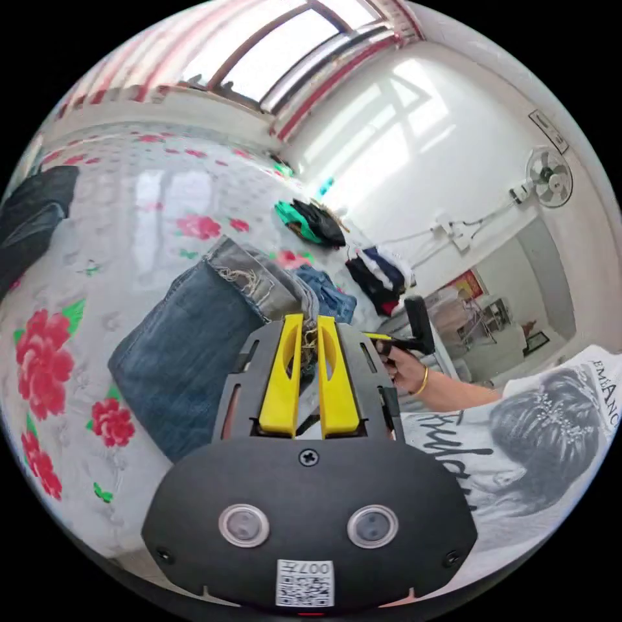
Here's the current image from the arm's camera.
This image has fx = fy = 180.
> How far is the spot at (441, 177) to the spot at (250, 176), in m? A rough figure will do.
1.32 m.
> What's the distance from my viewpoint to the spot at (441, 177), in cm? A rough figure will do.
89 cm.
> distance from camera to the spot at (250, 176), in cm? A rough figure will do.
87 cm.
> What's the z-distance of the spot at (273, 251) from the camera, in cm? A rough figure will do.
59 cm.
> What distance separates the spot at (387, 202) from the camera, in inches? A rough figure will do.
47 in.
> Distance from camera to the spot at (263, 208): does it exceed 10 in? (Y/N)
Y.
